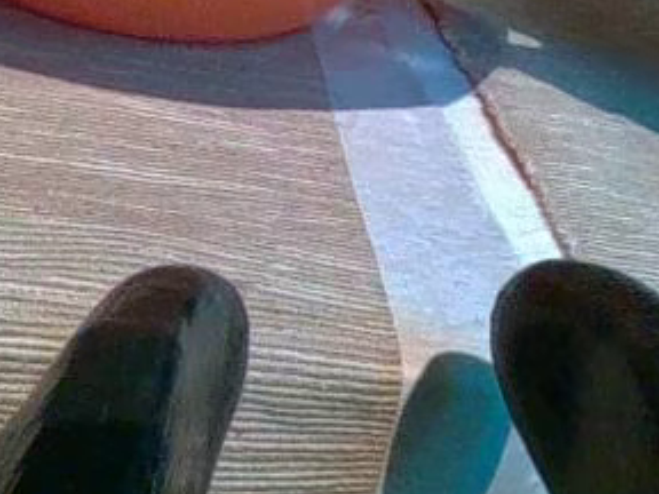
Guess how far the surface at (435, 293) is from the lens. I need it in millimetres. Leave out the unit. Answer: 130
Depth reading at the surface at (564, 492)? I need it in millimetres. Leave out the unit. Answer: 89
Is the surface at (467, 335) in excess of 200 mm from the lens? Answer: no
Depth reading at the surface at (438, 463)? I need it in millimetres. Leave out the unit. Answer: 119
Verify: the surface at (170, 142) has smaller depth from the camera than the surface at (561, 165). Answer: yes
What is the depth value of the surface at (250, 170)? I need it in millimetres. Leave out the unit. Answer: 139
